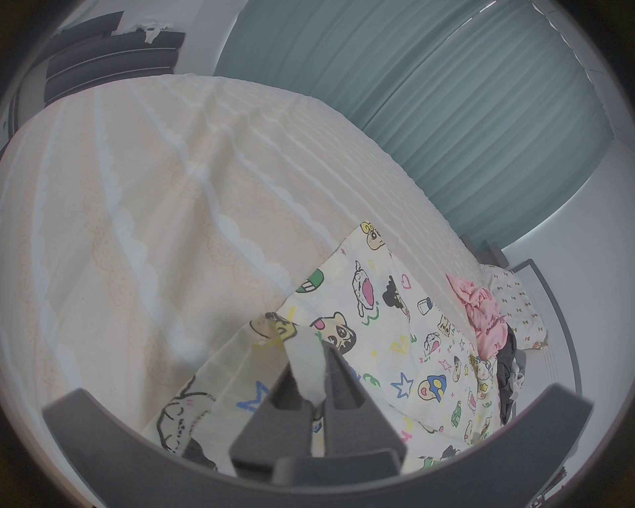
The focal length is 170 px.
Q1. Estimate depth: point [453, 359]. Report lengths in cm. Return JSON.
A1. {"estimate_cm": 20.5}

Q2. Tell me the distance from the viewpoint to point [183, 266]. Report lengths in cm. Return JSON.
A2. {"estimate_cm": 9.2}

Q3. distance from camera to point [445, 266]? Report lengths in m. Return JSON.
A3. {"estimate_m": 0.424}

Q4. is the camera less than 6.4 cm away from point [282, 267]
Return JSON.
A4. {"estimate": false}

